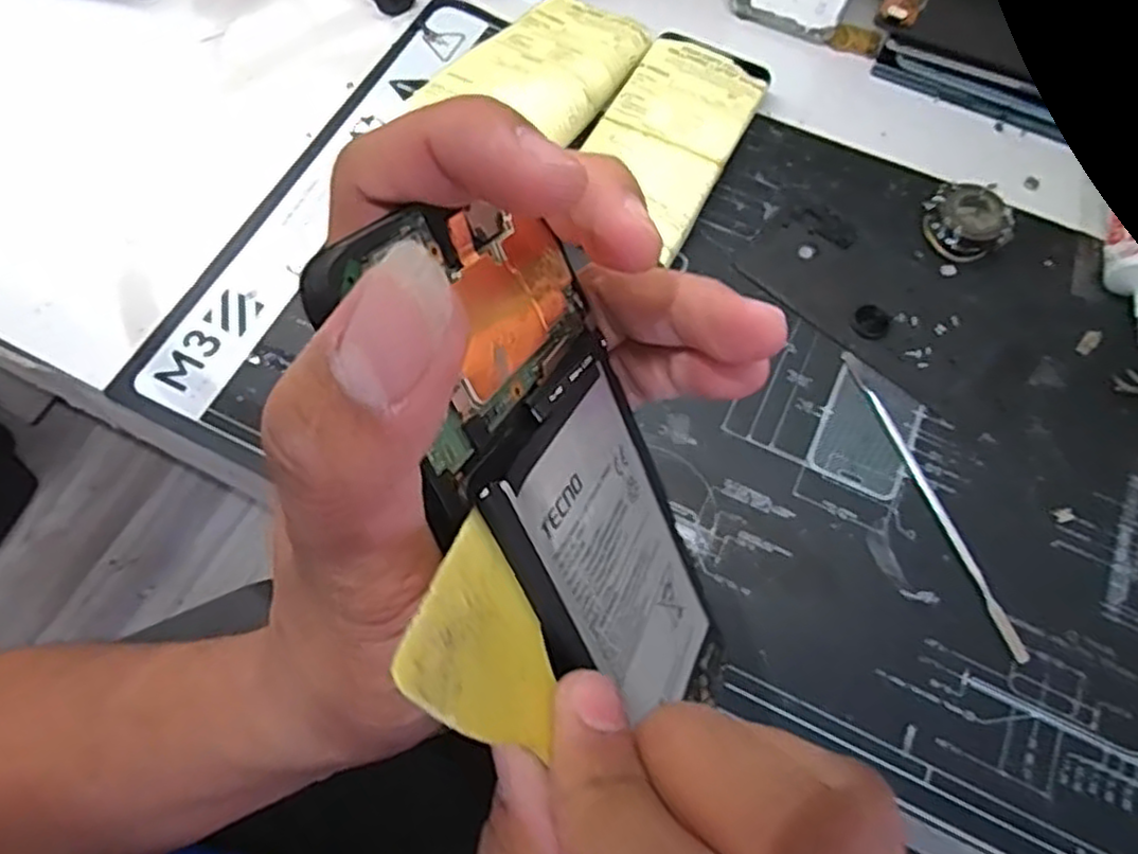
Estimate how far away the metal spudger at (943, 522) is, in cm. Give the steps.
Endpoints: (846, 353), (1026, 663)
Actual size ~ 17.8 cm
Size in pixels = sqrt((1026 - 846)**2 + (663 - 353)**2) = 358 px
Focal length ~ 740 px
Distance from the camera = focal length * actual size / size in pixels = 740 * 17.8 / 358 = 36.8 cm
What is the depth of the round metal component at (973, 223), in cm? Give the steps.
Endpoints: (920, 224), (1015, 224)
Actual size ~ 5.4 cm
Size in pixels = 1015 - 920 = 95 px
Distance from the camera = focal length * actual size / size in pixels = 740 * 5.4 / 95 = 42.1 cm
